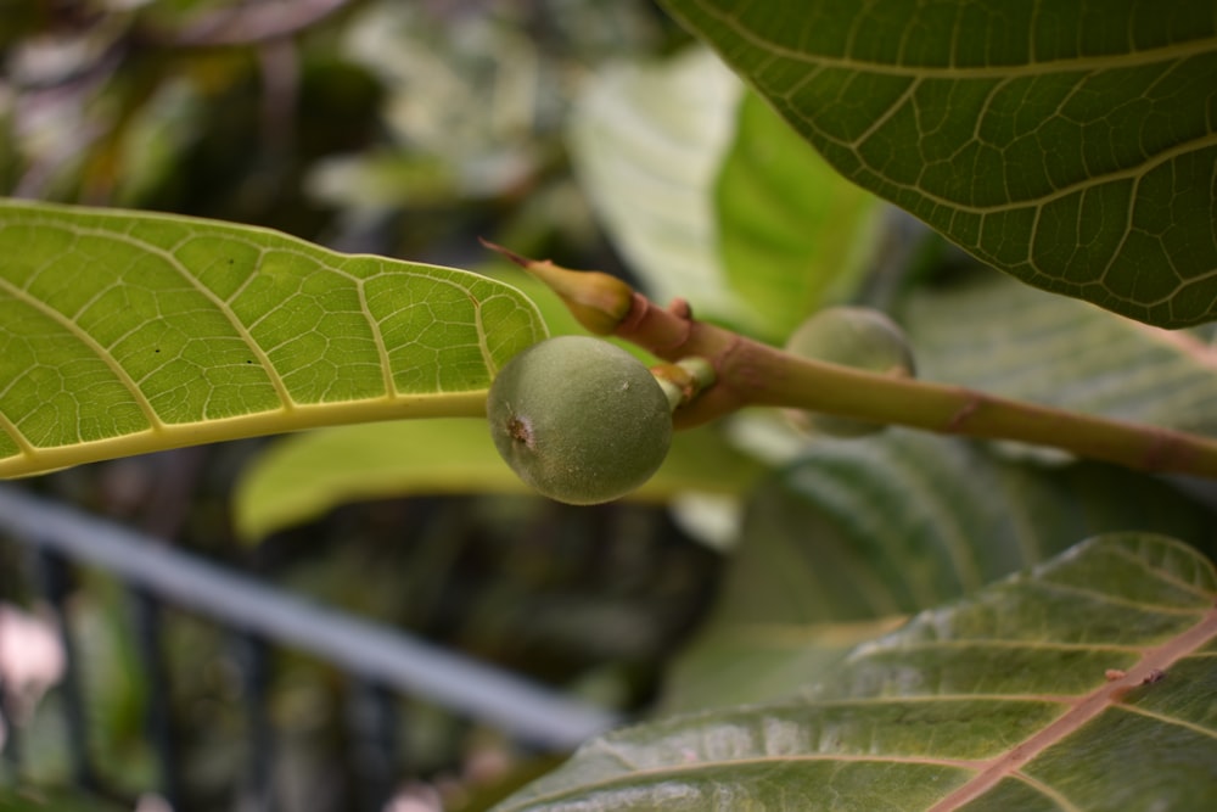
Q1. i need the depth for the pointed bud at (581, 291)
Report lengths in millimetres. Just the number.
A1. 190

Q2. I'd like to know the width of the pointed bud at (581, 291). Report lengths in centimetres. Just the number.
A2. 0.6

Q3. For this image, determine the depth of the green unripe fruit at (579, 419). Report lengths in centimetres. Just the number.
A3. 18.2

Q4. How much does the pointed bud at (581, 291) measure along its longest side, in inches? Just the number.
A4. 0.8

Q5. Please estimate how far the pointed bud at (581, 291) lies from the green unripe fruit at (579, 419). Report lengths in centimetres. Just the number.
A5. 1.7

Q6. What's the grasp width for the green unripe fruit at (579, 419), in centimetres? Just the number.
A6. 2.2

